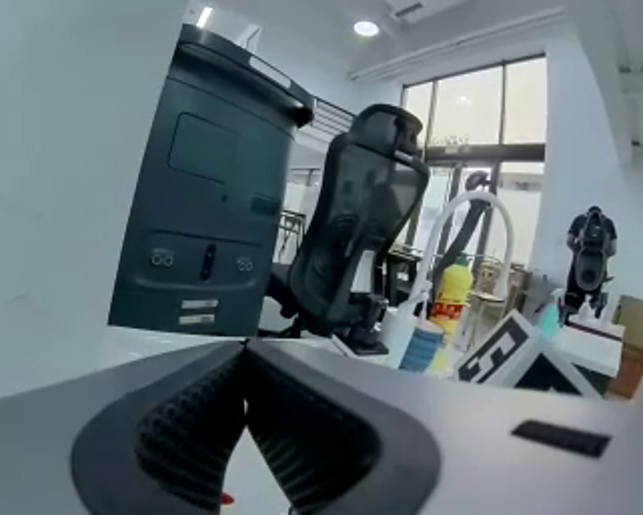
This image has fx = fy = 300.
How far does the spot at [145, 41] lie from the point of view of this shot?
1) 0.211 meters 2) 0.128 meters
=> 2)
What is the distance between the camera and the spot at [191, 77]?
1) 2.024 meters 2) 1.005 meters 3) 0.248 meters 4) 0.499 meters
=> 4)
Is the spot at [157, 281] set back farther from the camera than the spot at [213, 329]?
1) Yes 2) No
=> 2)
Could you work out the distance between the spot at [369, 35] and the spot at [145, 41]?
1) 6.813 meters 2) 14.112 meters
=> 1)
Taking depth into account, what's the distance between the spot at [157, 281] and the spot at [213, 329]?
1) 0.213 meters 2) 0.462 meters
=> 1)
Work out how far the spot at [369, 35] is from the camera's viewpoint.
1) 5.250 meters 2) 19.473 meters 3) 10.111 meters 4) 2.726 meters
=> 1)
